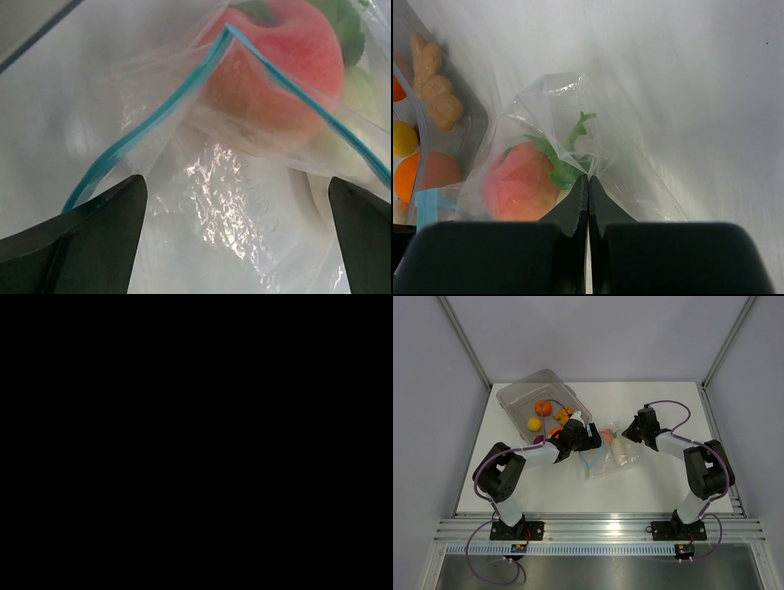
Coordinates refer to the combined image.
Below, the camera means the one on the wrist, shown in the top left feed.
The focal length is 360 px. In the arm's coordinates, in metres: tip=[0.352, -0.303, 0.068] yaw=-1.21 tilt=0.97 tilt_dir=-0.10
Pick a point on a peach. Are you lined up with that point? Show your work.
Peach: at (262, 73)
Spot straight below the gripper: (184, 172)
Error right in the image ≈ 0.020 m
Error up in the image ≈ 0.051 m
Image right, in the arm's axes = (cos(yaw), sin(yaw)) = (cos(-1.21), sin(-1.21)) = (0.353, -0.936)
Image up, in the arm's axes = (-sin(yaw), cos(yaw)) = (0.936, 0.353)
Move = error right × image right + error up × image up = 0.020 × (0.353, -0.936) + 0.051 × (0.936, 0.353) = (0.055, -0.001) m
New position = tip + move = (0.352, -0.303) + (0.055, -0.001) = (0.407, -0.304) m
Distance to move = √(0.055² + (-0.001)²) = 0.055 m
Lined up (within 0.02 m)? 0.055 ≥ 0.02, so no
